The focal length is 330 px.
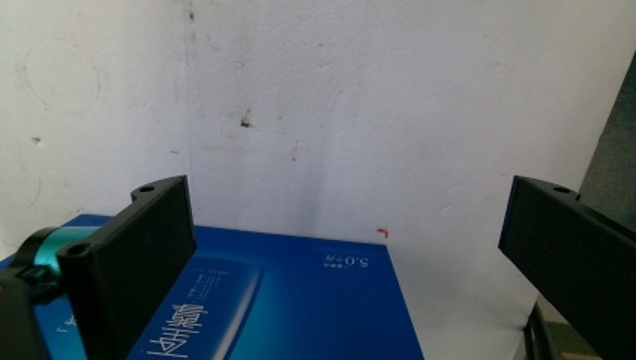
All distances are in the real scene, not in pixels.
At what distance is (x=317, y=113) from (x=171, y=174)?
11.9 centimetres

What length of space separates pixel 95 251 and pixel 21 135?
0.830 ft

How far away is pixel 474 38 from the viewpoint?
8.40 inches

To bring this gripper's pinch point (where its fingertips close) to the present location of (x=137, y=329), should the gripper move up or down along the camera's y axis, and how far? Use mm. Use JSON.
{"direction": "down", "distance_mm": 25}

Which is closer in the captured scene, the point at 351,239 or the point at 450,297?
the point at 351,239

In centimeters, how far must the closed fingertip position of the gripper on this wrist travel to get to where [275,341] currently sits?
9.2

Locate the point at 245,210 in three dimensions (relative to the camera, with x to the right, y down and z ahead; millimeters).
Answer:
(-57, 24, 256)

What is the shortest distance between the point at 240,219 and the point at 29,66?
0.582ft

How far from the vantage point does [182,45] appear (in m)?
0.215

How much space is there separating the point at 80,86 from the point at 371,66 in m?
0.201

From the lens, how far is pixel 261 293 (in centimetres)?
19.3

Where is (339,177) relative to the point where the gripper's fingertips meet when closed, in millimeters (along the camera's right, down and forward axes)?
(7, -9, 133)

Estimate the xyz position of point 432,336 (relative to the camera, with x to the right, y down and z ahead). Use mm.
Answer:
(106, 145, 300)

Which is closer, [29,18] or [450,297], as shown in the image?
[29,18]

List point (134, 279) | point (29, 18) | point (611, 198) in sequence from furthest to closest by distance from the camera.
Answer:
point (611, 198) → point (29, 18) → point (134, 279)

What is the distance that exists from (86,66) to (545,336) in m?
0.418

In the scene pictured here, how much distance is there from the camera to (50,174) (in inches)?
9.70

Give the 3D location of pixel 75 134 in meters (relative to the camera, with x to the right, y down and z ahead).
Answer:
(-0.177, -0.034, 0.236)

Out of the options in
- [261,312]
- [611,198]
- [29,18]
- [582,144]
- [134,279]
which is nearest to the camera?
[134,279]

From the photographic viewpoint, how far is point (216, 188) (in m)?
0.250

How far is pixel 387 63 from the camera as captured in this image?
21.9 centimetres

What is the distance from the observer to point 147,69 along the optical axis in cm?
22.0

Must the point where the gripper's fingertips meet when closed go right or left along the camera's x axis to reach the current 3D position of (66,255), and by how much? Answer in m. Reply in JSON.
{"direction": "left", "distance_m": 0.055}

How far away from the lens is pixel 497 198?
0.253m

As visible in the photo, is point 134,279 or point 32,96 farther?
point 32,96

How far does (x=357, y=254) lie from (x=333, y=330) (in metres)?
0.081

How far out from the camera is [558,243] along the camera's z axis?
78mm
